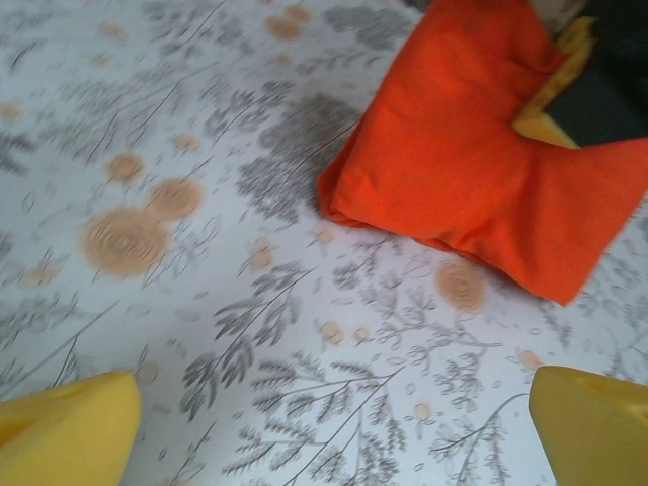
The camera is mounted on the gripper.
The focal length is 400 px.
### is the spot located at (476,172) further away than 12cm from cam
Yep

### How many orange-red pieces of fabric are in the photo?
There is one orange-red piece of fabric.

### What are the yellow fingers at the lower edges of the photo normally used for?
They are used for gripping and picking up objects.

### What is the true 3D distance from the spot at pixel (232,250) to the spot located at (476,172) in cm? Reply in plain English.
Straight-line distance, the spot at pixel (232,250) to the spot located at (476,172): 16.2cm.

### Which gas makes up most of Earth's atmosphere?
Nitrogen

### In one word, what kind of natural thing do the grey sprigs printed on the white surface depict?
Leaves

